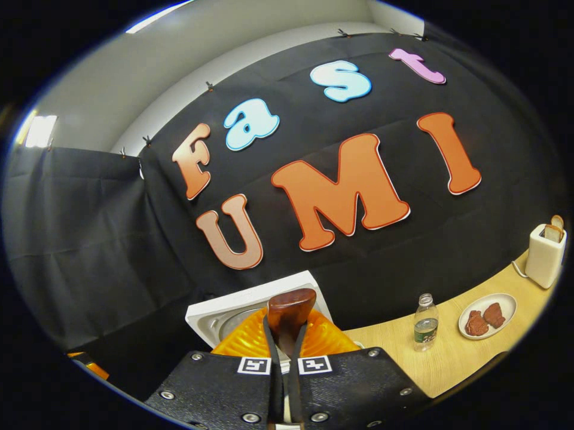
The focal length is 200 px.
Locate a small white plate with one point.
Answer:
(488, 316)

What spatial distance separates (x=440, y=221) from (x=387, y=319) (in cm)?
41.8

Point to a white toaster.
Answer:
(545,256)

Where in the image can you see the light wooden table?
(453, 359)

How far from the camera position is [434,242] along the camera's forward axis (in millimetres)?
444

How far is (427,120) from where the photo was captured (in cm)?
39.7

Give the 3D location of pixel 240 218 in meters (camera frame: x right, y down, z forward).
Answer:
(-0.165, 0.013, 0.658)

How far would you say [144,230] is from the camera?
0.72m

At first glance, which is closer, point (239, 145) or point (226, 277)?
point (239, 145)

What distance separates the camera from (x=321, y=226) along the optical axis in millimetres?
556

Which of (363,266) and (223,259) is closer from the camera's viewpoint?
(363,266)

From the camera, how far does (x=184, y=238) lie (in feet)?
2.60

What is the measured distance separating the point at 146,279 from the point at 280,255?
57.4cm

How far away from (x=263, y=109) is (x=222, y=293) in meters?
0.90

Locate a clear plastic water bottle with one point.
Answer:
[426, 325]

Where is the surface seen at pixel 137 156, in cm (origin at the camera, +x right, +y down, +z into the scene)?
(-98.2, -45.1, 91.4)

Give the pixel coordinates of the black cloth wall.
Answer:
(95, 238)

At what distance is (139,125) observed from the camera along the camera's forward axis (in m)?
0.95

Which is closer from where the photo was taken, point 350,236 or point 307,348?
point 307,348

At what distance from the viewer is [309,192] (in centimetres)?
55.5

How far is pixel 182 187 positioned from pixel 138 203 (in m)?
0.29

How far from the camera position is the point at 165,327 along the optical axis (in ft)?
1.67
